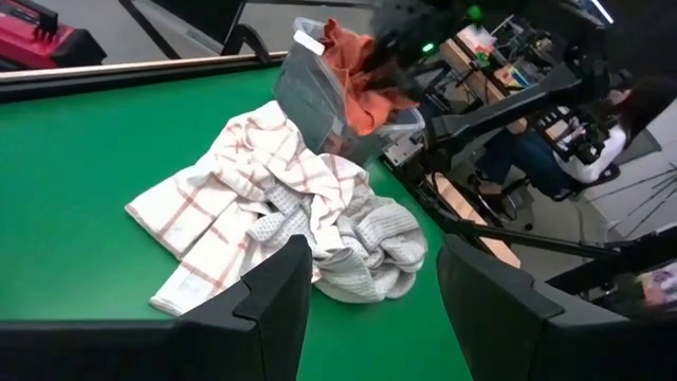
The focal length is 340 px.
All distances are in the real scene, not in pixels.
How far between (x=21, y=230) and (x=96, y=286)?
0.089m

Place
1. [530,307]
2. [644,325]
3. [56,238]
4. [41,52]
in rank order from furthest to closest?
[41,52], [56,238], [530,307], [644,325]

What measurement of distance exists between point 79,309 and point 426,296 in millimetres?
494

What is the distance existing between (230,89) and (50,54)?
29.74 inches

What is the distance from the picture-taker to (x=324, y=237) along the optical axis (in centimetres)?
46.4

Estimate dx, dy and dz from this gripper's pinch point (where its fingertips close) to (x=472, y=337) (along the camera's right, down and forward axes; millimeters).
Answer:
(21, 15, -28)

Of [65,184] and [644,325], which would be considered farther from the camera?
[65,184]

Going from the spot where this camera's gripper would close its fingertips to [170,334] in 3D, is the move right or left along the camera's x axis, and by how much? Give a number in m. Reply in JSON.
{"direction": "left", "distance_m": 0.028}

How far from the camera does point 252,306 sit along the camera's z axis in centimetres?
6.2

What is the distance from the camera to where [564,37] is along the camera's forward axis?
52.7 cm

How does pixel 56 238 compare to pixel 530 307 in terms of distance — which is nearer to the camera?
pixel 530 307

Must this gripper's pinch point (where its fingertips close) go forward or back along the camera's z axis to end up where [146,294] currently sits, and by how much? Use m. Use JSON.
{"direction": "forward", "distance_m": 0.253}

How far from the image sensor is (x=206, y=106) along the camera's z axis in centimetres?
56.1

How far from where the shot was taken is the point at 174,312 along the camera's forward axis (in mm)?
356

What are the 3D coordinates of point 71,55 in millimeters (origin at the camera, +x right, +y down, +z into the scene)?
(-816, -417, 1021)

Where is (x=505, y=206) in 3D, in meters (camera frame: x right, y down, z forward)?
(1.340, 0.108, 2.795)

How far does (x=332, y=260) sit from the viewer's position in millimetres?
429

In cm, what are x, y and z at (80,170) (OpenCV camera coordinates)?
(-30.3, -2.7, 39.3)

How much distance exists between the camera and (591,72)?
0.549 metres

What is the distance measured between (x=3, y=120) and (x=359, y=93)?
1.447ft

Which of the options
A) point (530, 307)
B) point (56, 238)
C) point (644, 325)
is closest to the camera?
point (644, 325)

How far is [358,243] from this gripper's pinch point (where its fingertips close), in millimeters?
389

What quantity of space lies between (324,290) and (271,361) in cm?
42.3

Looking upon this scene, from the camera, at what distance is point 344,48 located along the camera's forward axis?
21.63 inches

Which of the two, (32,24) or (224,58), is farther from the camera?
(32,24)

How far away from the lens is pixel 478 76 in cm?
183.0

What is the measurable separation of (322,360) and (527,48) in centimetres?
216.0
